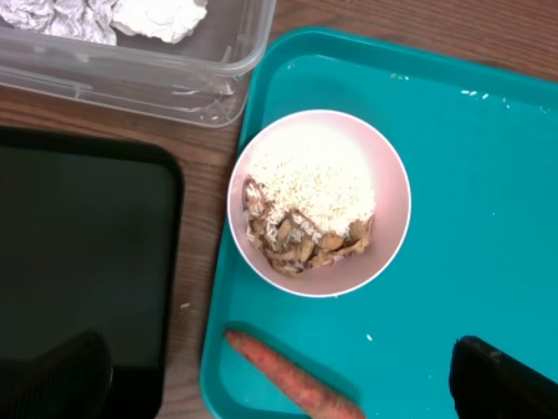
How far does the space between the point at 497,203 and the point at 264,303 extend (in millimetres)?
204

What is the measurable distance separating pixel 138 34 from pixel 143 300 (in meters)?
0.182

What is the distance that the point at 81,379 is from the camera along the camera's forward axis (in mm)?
83

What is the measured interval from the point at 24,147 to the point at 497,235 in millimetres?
362

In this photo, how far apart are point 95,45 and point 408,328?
0.935 feet

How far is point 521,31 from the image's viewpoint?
32.8cm

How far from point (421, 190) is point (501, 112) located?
9.3 centimetres

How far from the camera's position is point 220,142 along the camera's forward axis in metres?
0.298

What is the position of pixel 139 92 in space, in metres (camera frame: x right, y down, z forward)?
(-0.098, -0.083, 0.285)

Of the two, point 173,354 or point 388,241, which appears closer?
point 388,241

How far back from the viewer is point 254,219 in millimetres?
277

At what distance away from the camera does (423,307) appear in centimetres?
31.8

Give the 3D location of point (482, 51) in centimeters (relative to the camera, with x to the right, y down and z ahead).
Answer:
(16.5, -12.8, 32.3)

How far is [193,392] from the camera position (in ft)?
0.986

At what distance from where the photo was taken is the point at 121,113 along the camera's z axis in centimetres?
28.8

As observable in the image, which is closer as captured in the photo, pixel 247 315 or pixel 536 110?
pixel 247 315

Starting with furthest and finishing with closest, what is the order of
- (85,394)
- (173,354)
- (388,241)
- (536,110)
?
(536,110), (173,354), (388,241), (85,394)

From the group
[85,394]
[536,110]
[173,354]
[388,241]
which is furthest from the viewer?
[536,110]

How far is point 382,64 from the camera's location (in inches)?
12.07

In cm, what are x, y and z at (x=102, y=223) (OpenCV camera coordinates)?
(-12.5, 1.0, 28.6)

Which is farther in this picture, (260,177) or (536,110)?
(536,110)

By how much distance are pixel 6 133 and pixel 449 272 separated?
34.1 centimetres

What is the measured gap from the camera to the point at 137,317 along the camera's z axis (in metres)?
0.290
